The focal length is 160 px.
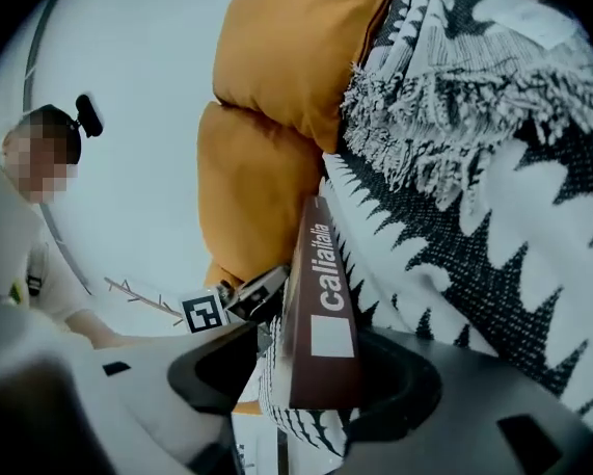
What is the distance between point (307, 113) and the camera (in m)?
0.152

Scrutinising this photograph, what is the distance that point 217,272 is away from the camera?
504 millimetres

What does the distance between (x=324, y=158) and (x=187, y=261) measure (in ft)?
2.999

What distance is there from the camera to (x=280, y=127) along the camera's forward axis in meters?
0.241

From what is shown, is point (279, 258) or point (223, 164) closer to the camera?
point (223, 164)

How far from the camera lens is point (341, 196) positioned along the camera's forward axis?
14.0 centimetres

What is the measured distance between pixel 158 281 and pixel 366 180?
1.349 metres

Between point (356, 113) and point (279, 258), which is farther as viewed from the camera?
point (279, 258)

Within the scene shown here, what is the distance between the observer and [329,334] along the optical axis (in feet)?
0.207

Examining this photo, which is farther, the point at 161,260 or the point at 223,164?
the point at 161,260

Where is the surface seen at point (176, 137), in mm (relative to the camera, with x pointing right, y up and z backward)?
(-468, 391, -468)

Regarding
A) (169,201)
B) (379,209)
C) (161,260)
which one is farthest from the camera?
(161,260)

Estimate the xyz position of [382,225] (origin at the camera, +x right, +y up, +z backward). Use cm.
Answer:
(5.1, 0.8, -8.6)

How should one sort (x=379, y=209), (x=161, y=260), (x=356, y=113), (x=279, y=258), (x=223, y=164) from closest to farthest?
(x=379, y=209) → (x=356, y=113) → (x=223, y=164) → (x=279, y=258) → (x=161, y=260)

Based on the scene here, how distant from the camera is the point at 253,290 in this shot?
25.3 cm

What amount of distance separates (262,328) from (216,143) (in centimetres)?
38.9

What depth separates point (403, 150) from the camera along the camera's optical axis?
0.244 ft

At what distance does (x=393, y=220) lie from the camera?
78mm

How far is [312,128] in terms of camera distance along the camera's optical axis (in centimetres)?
16.7

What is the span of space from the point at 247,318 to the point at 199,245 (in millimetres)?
640

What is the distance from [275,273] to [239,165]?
222mm

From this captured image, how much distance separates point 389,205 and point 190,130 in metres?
0.707

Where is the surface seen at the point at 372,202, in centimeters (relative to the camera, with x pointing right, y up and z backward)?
(5.2, 2.5, -10.1)
